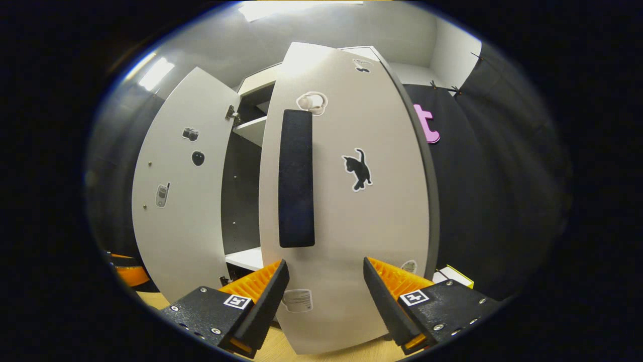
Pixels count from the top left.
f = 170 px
> For this image, determine the depth of point (454, 195). Answer in centimetres. Answer in a sentence.
From where the picture was taken, point (454, 195) is about 56.7cm away.
> Work out how far point (232, 109) is from the camera's viewpoint. Answer in centimetres. Answer in a sentence.
Point (232, 109) appears at a camera distance of 41.4cm.
> Going by depth from the camera, is point (203, 121) the nearer one relative to point (422, 92)?
yes
> Which of point (223, 272) and point (428, 183) is at the front, depth-wise? Answer in a sentence.
Of point (428, 183) and point (223, 272), the one nearer the lens is point (428, 183).
> What depth would a depth sensor at the camera report for point (211, 98) in centimetres? Answer in a sentence.
Point (211, 98) lies at roughly 31.9cm from the camera.
